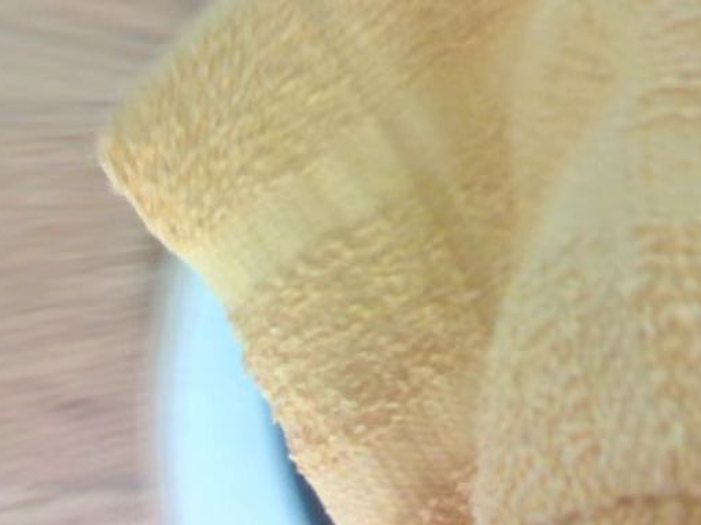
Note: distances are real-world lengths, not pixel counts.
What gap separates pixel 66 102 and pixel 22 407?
0.077 metres

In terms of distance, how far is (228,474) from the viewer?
205mm

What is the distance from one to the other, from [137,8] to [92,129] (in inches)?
1.25

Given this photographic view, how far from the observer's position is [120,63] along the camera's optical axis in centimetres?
20.5

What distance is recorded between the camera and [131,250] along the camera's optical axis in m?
0.209

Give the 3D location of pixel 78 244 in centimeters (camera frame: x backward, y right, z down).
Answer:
(-20.9, -6.8, -0.5)

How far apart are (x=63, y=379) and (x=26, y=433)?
0.017 m

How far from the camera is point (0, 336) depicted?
8.31 inches

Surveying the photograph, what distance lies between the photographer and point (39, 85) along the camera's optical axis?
206 millimetres

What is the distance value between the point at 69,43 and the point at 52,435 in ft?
0.322

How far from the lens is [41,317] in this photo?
0.691 feet

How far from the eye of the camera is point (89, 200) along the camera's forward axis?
0.208m

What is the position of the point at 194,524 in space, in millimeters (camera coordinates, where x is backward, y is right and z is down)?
(-207, -39, 65)

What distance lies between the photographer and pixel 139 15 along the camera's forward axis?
20.4 cm

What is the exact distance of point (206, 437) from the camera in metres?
0.206

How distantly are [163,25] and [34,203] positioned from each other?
55 mm

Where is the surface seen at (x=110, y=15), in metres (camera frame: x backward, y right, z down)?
(-0.204, -0.059, -0.061)
